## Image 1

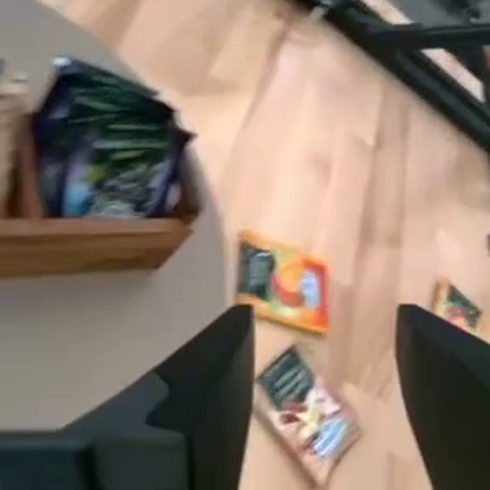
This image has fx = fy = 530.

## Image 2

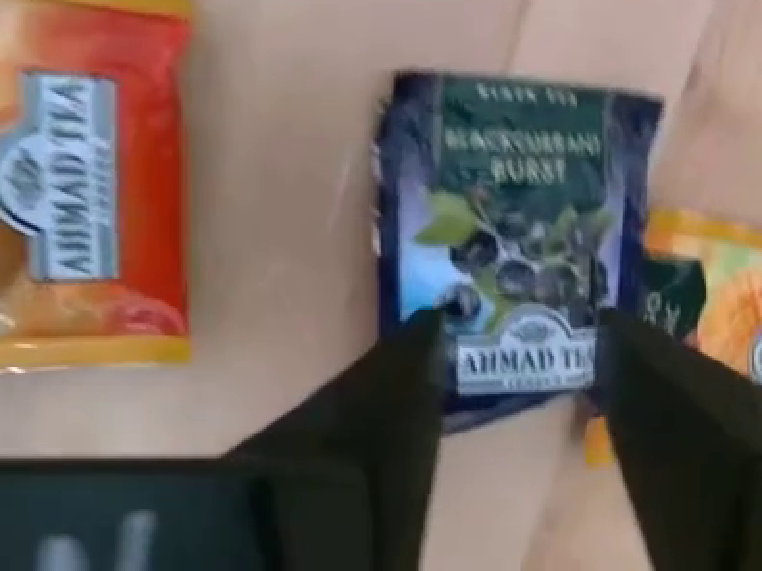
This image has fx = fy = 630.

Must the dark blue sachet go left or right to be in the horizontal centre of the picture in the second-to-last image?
right
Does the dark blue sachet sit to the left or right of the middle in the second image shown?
right
